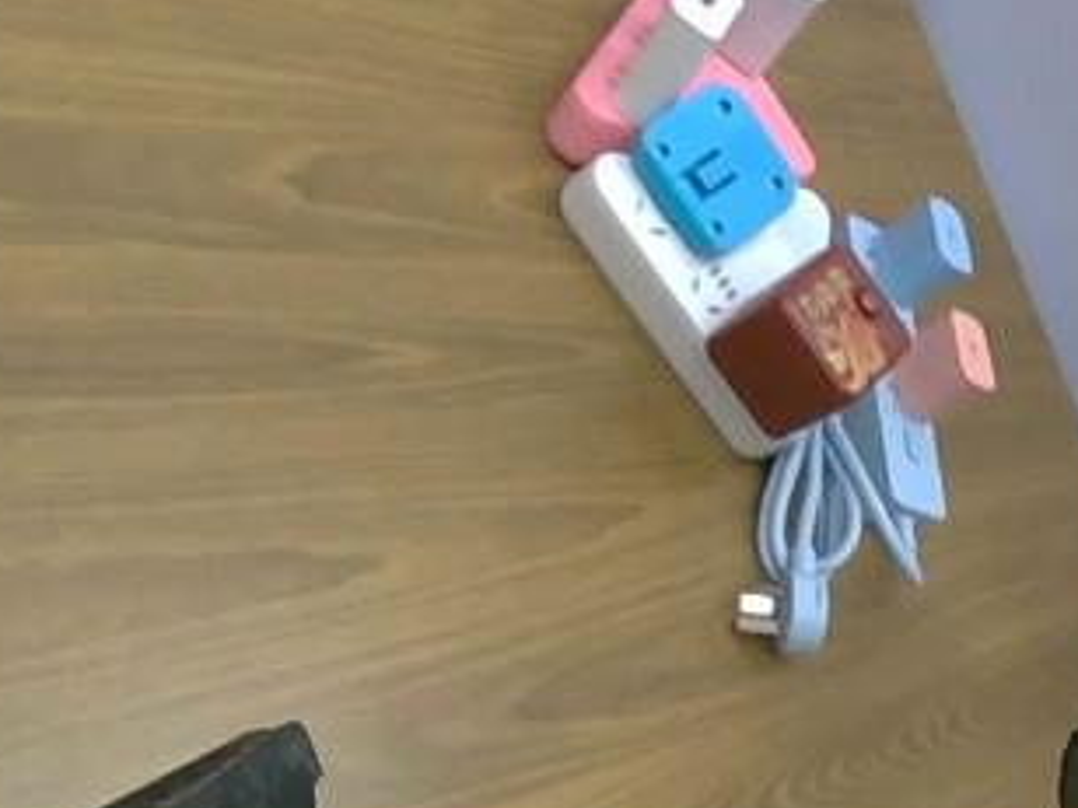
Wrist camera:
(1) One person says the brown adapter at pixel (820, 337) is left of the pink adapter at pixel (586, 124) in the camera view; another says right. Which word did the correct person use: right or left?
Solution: right
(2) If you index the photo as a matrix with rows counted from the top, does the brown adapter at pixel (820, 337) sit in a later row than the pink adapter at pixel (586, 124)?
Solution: yes
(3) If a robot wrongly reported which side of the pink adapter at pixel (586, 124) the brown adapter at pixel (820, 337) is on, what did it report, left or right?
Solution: left
